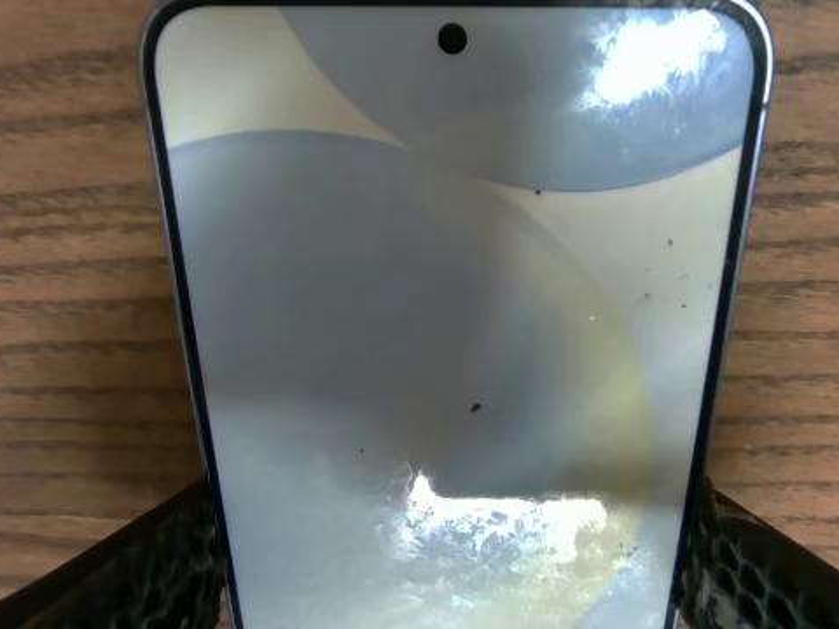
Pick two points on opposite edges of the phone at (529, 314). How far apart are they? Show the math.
True span ≈ 7.3 cm
Edge pixels: (180, 314), (729, 314)
Span in the image = 729 - 180 = 549 px
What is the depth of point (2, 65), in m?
0.074
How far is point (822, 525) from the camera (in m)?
0.099
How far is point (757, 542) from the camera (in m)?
0.074
